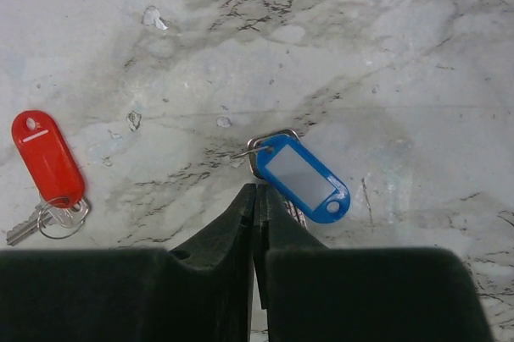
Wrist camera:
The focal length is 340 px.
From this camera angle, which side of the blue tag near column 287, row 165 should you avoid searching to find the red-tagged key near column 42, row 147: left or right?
right
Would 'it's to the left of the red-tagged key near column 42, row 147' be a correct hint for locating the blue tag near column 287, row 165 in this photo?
no
